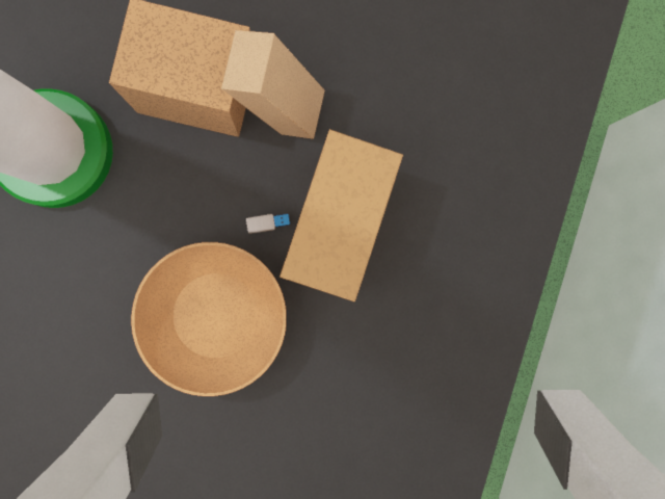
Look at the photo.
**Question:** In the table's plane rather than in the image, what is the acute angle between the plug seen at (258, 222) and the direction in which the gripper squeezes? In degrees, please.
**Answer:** 9

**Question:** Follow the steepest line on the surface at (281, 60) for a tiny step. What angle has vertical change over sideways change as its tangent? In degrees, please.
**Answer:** 67

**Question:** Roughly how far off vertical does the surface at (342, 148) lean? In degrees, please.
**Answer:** 90

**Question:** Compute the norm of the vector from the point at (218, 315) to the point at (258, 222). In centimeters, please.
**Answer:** 8

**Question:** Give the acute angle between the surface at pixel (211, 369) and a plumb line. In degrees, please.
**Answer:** 38

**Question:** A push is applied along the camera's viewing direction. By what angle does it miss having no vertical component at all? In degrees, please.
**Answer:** 86

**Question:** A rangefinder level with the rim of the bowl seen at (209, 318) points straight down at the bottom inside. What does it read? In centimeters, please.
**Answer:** 4

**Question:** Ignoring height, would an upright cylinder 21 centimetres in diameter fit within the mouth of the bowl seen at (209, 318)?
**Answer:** No

